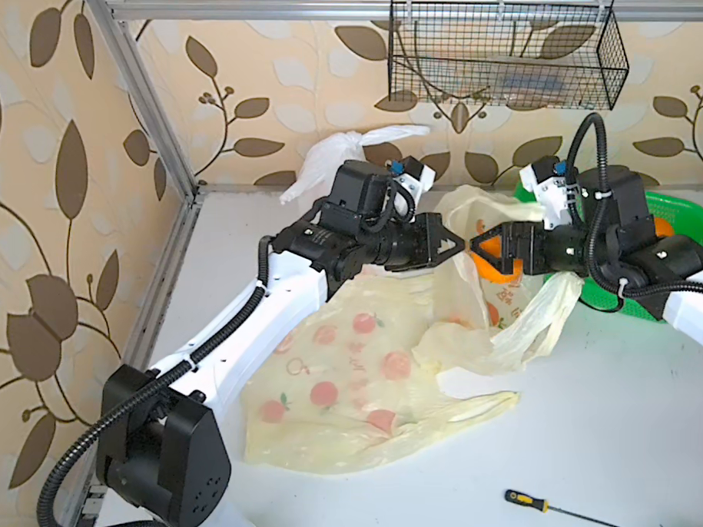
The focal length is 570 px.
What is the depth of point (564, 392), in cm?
91.7
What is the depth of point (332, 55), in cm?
101.9
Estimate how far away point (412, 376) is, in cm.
95.6
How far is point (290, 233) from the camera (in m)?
0.600
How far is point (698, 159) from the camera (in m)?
1.207
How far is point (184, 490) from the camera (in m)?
0.440
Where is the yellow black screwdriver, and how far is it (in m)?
(512, 495), 0.820 m
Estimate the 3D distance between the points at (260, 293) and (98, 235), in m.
0.584
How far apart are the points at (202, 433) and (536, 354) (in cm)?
42.7
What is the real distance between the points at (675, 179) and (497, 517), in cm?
82.5
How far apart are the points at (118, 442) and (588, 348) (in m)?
0.753
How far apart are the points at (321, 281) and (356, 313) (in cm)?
45.8
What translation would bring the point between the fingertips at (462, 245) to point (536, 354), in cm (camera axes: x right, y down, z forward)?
9.1, 14.0, -6.8
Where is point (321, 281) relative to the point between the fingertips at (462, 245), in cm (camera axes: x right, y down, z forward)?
-15.8, 3.7, -21.7
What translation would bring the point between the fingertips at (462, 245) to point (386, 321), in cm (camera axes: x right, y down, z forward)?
-11.9, 13.6, 22.2
